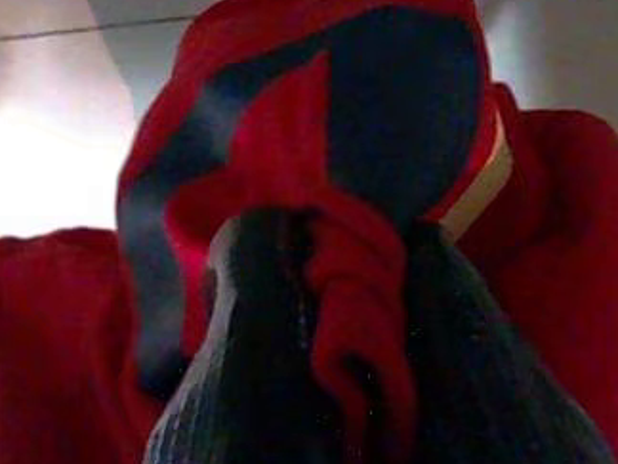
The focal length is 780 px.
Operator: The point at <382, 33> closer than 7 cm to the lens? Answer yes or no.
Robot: No
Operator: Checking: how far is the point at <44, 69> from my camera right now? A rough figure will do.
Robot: 62 cm
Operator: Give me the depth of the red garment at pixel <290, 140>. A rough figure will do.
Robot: 9 cm
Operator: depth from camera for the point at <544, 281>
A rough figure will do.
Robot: 11 cm
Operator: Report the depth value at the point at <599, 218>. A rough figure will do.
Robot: 11 cm
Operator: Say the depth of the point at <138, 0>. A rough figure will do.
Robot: 62 cm
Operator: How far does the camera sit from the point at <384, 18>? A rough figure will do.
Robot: 10 cm
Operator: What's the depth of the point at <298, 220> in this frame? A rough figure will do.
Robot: 9 cm
